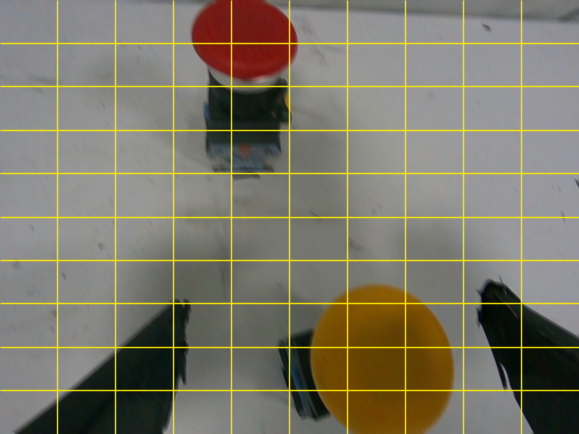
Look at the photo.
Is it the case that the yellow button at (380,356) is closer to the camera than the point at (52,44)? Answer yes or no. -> Yes.
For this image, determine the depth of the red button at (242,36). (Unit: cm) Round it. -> 13 centimeters.
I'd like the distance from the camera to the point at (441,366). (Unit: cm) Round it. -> 9 centimeters.
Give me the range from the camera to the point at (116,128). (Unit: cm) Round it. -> 19 centimeters.
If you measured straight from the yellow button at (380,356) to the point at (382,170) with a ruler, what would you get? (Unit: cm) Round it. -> 13 centimeters.
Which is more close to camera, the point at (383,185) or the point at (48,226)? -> The point at (48,226).
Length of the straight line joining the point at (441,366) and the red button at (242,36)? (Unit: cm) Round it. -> 12 centimeters.
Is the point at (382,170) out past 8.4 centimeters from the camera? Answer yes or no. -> Yes.
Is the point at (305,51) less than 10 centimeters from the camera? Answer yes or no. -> No.
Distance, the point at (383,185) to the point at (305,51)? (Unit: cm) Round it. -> 10 centimeters.
